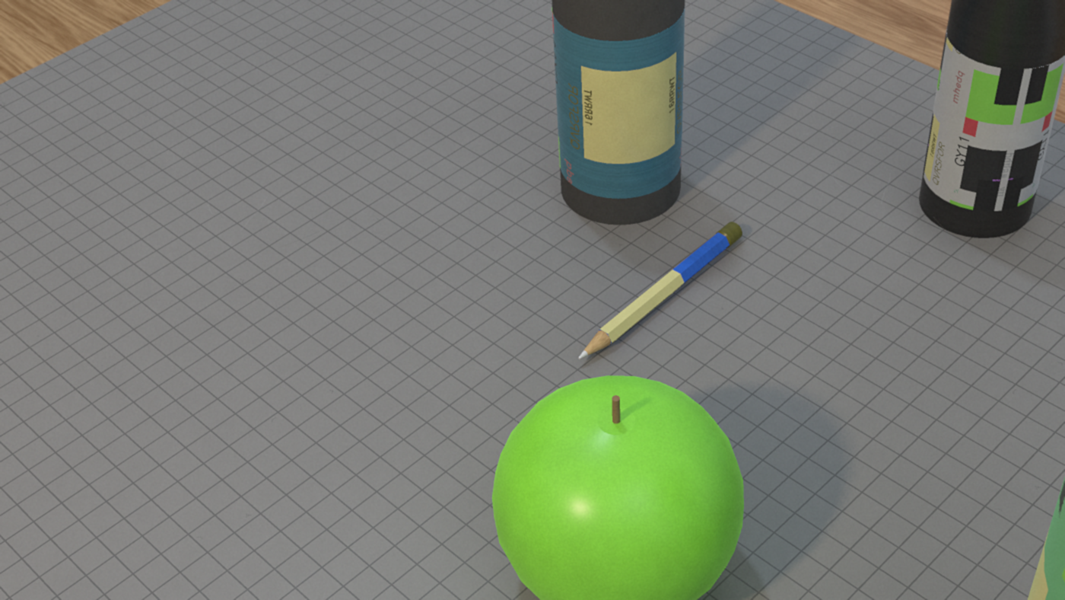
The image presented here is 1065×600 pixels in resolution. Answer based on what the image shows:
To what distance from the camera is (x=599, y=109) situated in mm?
595

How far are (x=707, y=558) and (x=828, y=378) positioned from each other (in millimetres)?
139

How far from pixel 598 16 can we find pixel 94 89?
0.988ft

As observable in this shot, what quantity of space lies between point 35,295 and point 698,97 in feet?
1.051

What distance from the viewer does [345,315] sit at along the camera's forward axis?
601 mm

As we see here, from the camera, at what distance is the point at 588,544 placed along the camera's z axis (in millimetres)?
435

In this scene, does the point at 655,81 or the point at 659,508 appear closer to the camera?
the point at 659,508

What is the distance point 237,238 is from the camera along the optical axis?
0.642m

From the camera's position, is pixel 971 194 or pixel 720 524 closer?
pixel 720 524

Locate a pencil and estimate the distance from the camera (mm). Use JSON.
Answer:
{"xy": [663, 288], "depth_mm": 592}

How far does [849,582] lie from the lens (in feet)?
1.608

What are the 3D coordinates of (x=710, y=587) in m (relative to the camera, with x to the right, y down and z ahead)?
(0.057, 0.092, 0.462)

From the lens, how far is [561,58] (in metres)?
0.593

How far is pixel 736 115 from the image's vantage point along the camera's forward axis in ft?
2.264

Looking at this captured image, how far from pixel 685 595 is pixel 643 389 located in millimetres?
66

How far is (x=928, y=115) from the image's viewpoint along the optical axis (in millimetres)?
682

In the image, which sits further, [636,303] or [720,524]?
[636,303]

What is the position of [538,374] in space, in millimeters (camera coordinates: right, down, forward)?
(2, 29, 570)
